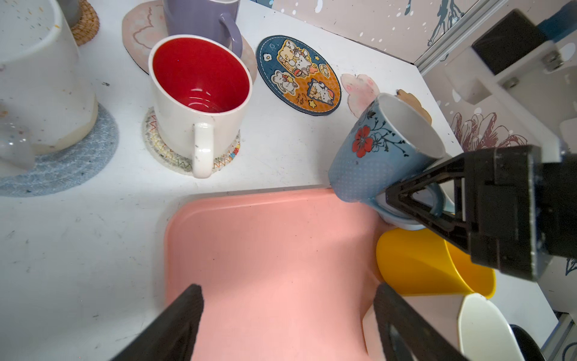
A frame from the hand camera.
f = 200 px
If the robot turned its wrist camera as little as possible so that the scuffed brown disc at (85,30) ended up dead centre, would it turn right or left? Left.
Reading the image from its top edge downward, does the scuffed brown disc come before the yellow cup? Yes.
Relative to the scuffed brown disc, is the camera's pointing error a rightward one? Yes.
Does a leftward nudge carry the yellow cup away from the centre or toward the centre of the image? Toward the centre.
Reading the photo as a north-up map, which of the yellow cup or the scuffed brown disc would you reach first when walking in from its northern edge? The scuffed brown disc.
